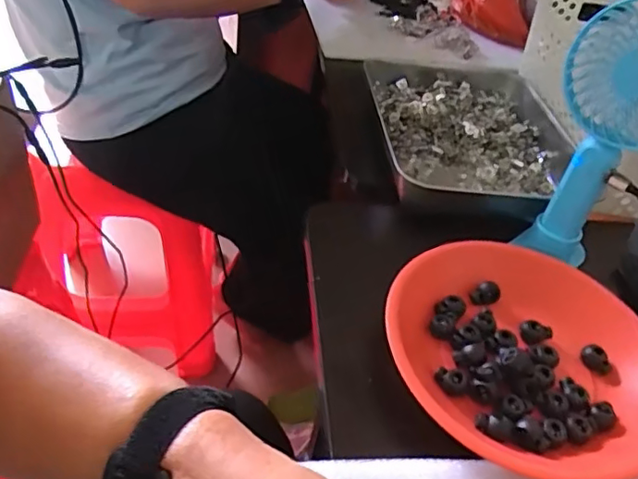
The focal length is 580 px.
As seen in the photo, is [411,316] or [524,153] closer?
[411,316]

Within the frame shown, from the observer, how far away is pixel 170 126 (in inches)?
33.41

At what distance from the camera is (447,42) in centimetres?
79.8

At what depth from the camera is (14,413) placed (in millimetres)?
293

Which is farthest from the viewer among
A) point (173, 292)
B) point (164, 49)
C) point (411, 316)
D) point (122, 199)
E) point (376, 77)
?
point (173, 292)

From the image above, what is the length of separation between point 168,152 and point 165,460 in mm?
660

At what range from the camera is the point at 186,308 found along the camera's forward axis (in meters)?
1.041

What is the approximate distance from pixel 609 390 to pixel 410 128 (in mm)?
322

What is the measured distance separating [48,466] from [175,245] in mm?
674

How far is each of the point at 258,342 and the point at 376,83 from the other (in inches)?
30.96

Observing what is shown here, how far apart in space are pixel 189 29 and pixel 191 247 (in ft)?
1.130

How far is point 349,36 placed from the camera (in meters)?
0.749

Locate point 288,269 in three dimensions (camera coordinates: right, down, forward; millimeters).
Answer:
(-52, 52, 990)

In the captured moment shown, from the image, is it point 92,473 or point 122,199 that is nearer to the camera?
point 92,473

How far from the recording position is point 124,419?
0.279m

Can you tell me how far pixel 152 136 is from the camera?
83.9 centimetres

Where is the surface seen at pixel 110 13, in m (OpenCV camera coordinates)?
(-0.260, -0.282, 0.717)

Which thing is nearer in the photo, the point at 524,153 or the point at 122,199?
the point at 524,153

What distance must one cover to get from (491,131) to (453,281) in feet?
0.825

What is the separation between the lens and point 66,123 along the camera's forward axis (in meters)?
0.819

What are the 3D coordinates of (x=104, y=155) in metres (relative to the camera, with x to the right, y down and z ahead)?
(-0.317, -0.124, 0.851)

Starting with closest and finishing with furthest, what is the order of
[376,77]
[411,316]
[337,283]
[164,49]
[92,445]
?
[92,445] → [411,316] → [337,283] → [376,77] → [164,49]

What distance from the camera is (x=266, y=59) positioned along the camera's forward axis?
1170mm
